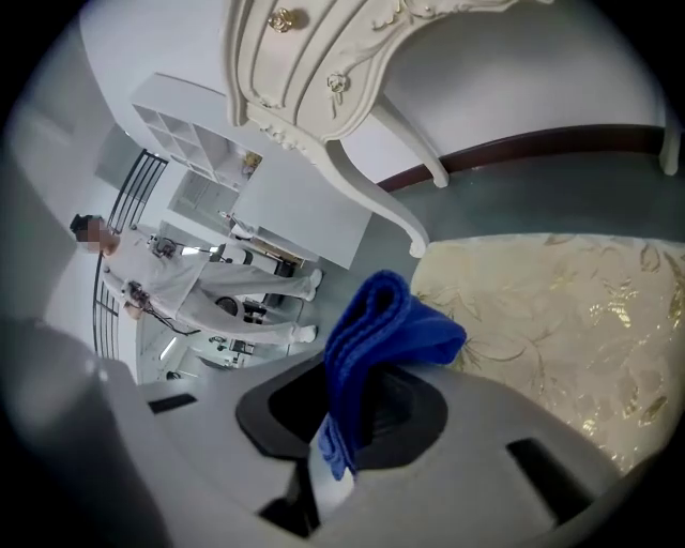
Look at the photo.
- Which is at less depth: the cloth @ (380,332) or the spot at (463,218)? Use a full sentence.
- Of the cloth @ (380,332) and the spot at (463,218), the camera is closer to the cloth @ (380,332).
- I want to know how far the spot at (381,148) is from the cloth @ (380,332). Use a full sentence.
- The direct distance between the spot at (381,148) and the cloth @ (380,332) works out to 91.6 cm.
- Is the camera more than 40 cm away from the spot at (381,148)? True or false?
- True
- From the camera's point of view, is the spot at (322,262) more than 80 cm away? True or false?
- True
- Work out how far the spot at (303,348) is from the camera's viewpoint. Use a full sentence.
- The range from the camera to the spot at (303,348) is 121.3 cm.
- Not the pixel distance, the real one: how far is the spot at (303,348) from the spot at (322,262)? Use a full sentence.
- The Euclidean distance from the spot at (303,348) to the spot at (322,262) measures 75.8 cm.
